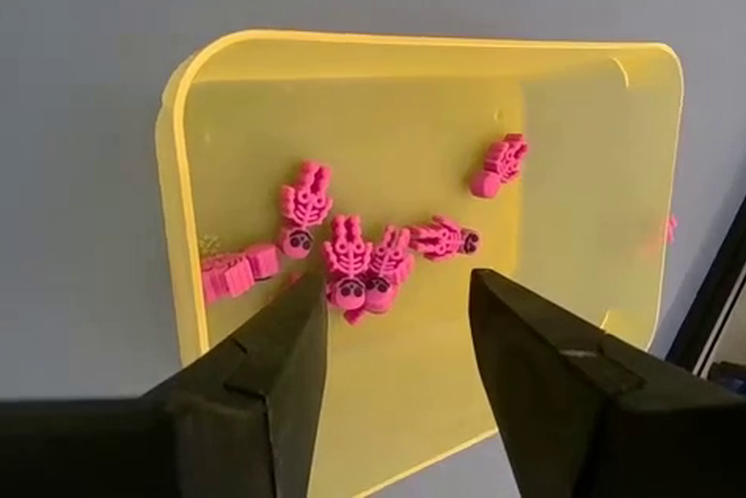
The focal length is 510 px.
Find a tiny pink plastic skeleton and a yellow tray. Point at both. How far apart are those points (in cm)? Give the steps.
Tiny pink plastic skeleton: pixel (347, 249), depth: about 18.7 cm
Yellow tray: pixel (388, 107), depth: about 20.0 cm
Offset across the image: about 5.7 cm
Depth offset = 20.0 - 18.7 = 1.3 cm
Distance = sqrt(offset across the image^2 + depth offset^2) = sqrt(5.7^2 + 1.3^2) = 5.8 cm
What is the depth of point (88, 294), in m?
0.160
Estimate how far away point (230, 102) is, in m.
0.169
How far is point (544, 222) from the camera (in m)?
0.244
